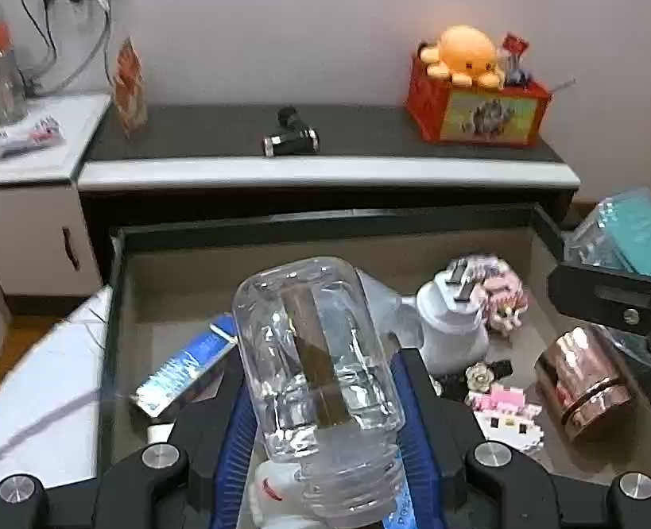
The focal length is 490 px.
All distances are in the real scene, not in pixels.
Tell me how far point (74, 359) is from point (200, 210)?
771 millimetres

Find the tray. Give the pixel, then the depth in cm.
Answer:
[644, 418], 22.5 cm

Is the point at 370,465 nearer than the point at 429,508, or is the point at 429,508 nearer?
the point at 429,508

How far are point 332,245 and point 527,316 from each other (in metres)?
0.146

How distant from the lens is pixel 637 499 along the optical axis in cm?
6.4

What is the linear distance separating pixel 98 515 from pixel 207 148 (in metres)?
1.046

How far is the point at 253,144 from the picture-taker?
107.1 cm

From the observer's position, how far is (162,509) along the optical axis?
7.1 centimetres

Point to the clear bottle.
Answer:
(321, 365)

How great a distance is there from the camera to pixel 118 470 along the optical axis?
0.074 meters

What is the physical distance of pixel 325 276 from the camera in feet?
0.392

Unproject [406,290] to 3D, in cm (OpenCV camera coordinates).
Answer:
(5.5, 1.8, 32.9)

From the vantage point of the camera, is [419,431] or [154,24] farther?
[154,24]

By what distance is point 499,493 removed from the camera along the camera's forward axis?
0.071 metres

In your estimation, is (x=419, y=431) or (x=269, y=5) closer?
(x=419, y=431)

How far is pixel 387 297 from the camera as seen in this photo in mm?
241

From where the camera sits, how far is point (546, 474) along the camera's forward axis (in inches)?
2.87

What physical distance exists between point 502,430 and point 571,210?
119.3 cm

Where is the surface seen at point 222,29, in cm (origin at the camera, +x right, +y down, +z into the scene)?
(-25.7, -58.0, 109.9)
